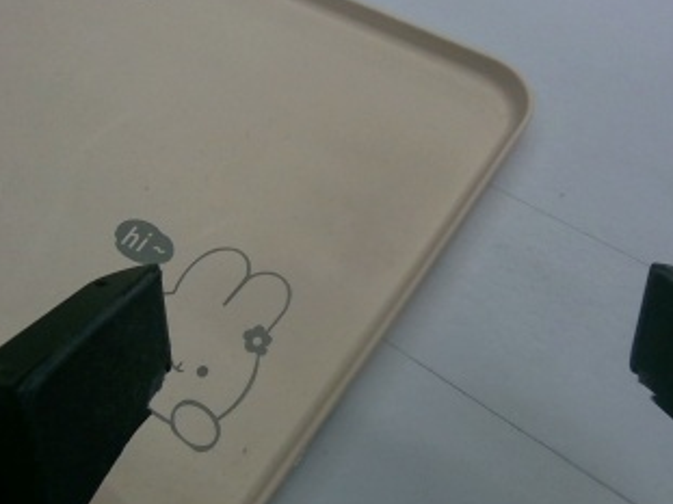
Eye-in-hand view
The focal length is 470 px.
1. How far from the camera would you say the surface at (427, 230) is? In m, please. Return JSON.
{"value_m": 0.212}
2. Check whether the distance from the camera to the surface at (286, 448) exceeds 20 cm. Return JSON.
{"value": false}
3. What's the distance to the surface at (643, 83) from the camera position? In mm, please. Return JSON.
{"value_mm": 252}
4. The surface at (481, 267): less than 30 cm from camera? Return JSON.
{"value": true}
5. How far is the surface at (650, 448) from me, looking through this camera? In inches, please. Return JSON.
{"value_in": 6.6}
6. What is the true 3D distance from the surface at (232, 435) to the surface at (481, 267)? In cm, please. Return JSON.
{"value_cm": 12.2}
